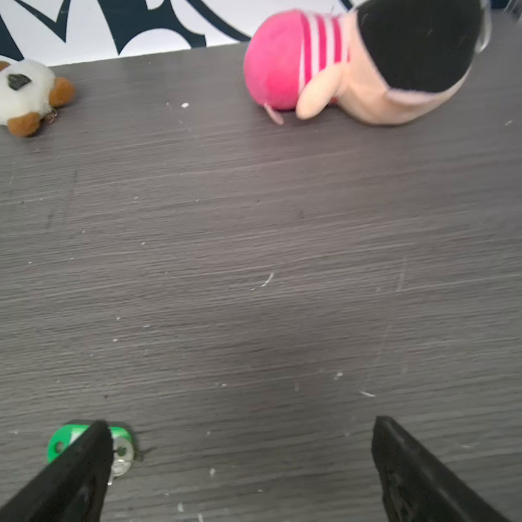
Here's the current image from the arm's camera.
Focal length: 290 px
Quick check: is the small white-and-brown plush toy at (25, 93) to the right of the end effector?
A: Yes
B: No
B
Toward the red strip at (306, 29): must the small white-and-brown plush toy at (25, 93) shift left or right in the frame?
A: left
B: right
B
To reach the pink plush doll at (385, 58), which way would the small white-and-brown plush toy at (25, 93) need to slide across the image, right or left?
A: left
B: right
B
